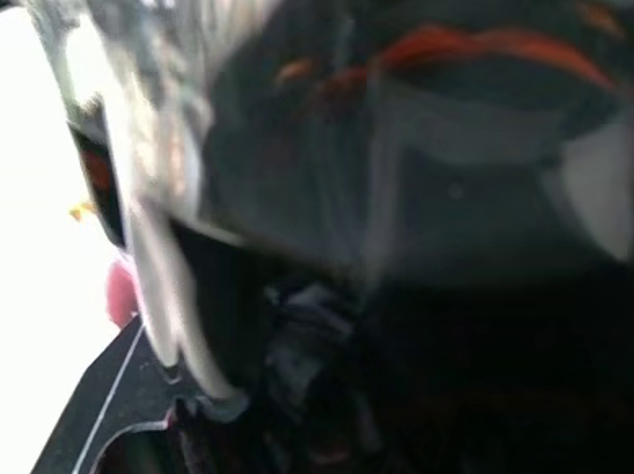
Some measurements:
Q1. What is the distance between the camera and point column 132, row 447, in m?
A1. 0.06 m

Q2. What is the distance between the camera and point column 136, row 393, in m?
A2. 0.07 m

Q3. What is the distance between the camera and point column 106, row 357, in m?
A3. 0.07 m

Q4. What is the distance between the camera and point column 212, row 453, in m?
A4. 0.07 m

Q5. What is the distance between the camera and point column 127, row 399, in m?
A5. 0.07 m

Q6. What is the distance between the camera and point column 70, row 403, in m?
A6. 0.07 m

